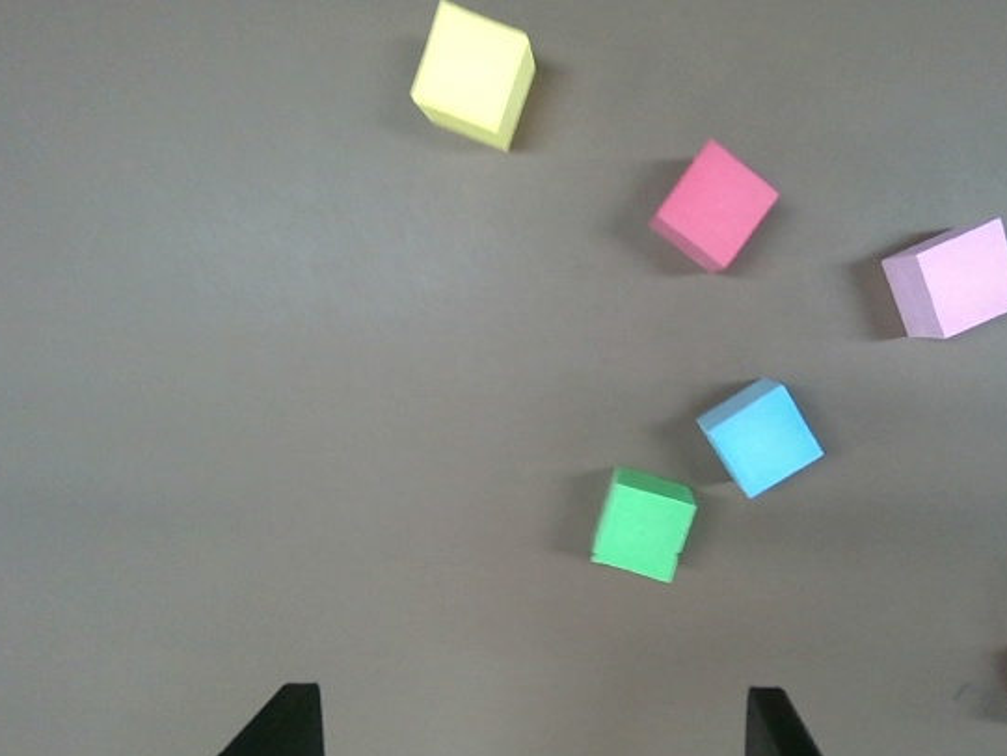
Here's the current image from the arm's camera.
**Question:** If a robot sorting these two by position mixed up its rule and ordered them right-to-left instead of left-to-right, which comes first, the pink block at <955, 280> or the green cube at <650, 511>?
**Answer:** the pink block

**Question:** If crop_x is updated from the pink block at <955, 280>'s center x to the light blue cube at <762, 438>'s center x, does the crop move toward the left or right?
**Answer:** left

